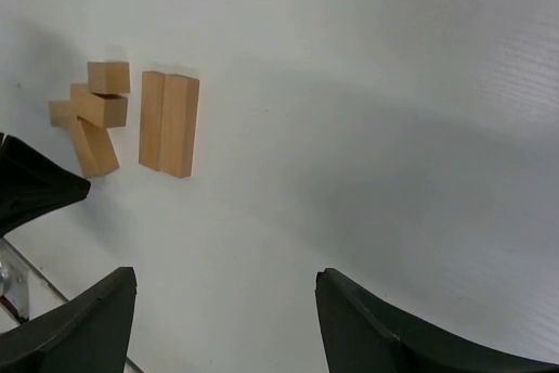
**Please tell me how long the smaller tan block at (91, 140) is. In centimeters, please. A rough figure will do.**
~5 cm.

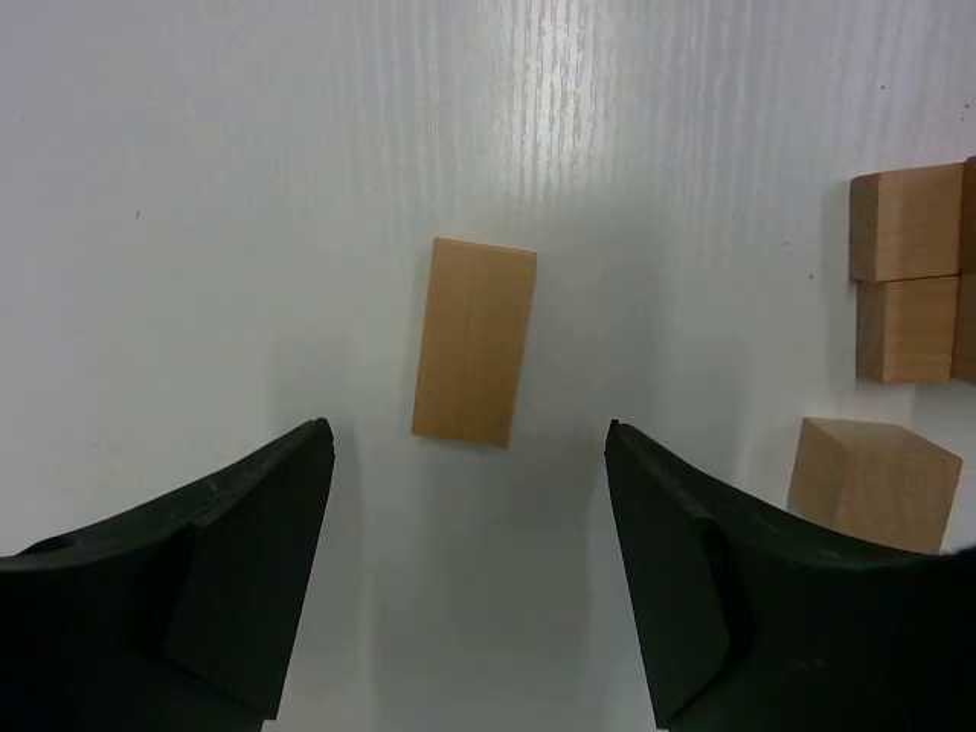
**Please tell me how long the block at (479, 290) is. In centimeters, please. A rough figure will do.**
~5 cm.

